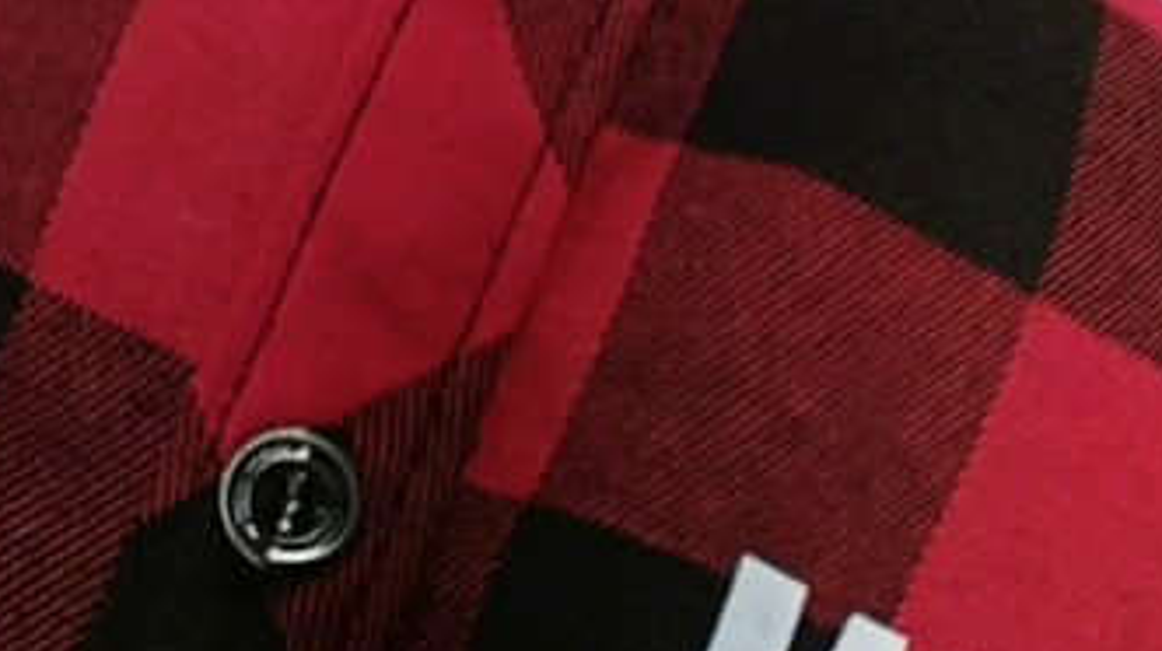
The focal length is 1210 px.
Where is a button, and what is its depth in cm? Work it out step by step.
Pixel: (288, 498)
Opposite edges: (218, 498), (358, 498)
Apparent span = 358 - 218 = 140 px
Physical span ≈ 1.2 cm
Distance = focal length × physical span / apparent span = 1210 × 1.2 / 140 = 10.4 cm
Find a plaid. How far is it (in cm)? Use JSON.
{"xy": [442, 180], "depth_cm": 10.8}
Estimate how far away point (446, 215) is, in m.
0.107
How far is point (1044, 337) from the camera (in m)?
0.110
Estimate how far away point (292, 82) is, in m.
0.107
